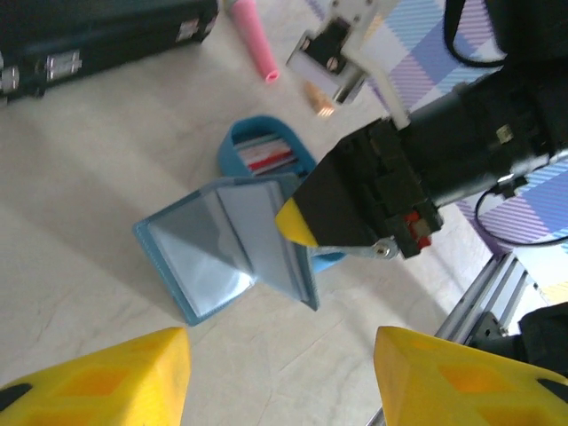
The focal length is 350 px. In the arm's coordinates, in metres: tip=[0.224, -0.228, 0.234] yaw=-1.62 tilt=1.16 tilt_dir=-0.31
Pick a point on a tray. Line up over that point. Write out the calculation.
Tray: at (237, 139)
Spot straight below the gripper: (123, 420)
Offset right in the image: about 0.048 m
Offset up in the image: about 0.276 m
Image right, in the arm's axes = (cos(yaw), sin(yaw)) = (cos(-1.62), sin(-1.62)) = (-0.049, -0.999)
Image up, in the arm's axes = (-sin(yaw), cos(yaw)) = (0.999, -0.049)
Move = offset right * image right + offset up * image up = 0.048 * (-0.049, -0.999) + 0.276 * (0.999, -0.049) = (0.273, -0.061) m
Goal = tip + move = (0.224, -0.228) + (0.273, -0.061) = (0.497, -0.289) m
Distance to move = sqrt(0.273^2 + (-0.061)^2) = 0.280 m
Lined up already (within 0.02 m)? 0.280 >= 0.02, so no
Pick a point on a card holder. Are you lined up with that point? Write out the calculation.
Card holder: at (209, 253)
Spot straight below the gripper: (123, 420)
Offset right in the image: about 0.028 m
Offset up in the image: about 0.116 m
Image right, in the arm's axes = (cos(yaw), sin(yaw)) = (cos(-1.62), sin(-1.62)) = (-0.049, -0.999)
Image up, in the arm's axes = (-sin(yaw), cos(yaw)) = (0.999, -0.049)
Move = offset right * image right + offset up * image up = 0.028 * (-0.049, -0.999) + 0.116 * (0.999, -0.049) = (0.115, -0.034) m
Goal = tip + move = (0.224, -0.228) + (0.115, -0.034) = (0.339, -0.262) m
Distance to move = sqrt(0.115^2 + (-0.034)^2) = 0.120 m
Lined up (within 0.02 m)? 0.120 >= 0.02, so no
